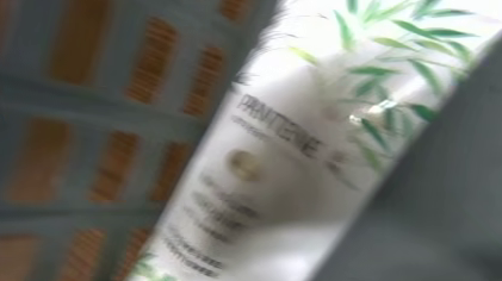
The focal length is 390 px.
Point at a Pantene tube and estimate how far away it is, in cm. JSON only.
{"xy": [378, 37], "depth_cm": 11.7}
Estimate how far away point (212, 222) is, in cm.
12.2
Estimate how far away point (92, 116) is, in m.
0.111
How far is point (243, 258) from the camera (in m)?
0.123
